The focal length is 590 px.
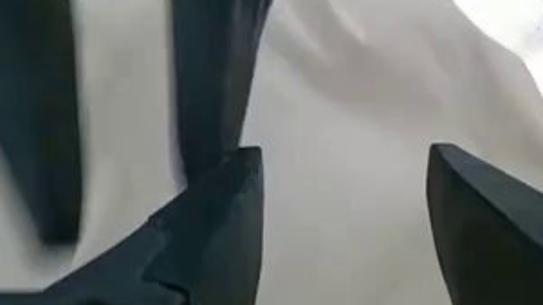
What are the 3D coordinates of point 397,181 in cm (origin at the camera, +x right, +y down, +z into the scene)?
(6.9, 1.5, 32.0)

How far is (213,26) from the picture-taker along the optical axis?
0.099 m

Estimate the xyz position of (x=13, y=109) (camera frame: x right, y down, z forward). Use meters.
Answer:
(-0.045, -0.008, 0.102)

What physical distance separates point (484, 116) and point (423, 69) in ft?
0.149

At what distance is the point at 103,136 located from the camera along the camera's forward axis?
331mm

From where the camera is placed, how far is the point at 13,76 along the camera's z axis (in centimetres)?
10.1

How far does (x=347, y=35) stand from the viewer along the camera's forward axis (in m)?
0.330

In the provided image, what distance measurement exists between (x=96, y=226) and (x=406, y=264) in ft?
0.546

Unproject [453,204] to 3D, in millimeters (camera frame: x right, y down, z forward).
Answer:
(29, 8, 93)

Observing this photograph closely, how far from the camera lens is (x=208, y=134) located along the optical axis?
101mm

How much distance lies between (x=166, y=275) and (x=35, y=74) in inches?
2.14

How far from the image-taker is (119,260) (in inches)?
2.65

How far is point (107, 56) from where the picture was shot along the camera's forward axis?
336mm

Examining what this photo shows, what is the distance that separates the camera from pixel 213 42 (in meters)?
0.099

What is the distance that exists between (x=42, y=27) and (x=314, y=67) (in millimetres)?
236

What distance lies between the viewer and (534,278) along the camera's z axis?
0.070m
